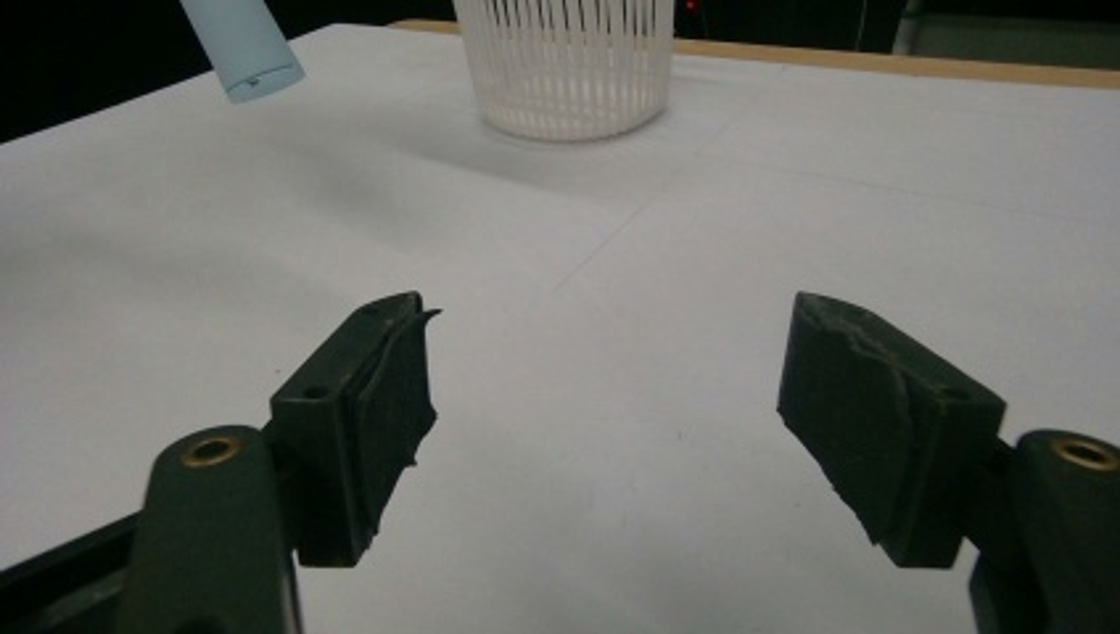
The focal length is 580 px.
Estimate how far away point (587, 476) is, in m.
0.17
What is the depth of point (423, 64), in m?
0.49
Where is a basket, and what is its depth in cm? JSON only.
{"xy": [569, 67], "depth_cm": 30.3}
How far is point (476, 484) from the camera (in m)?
0.17
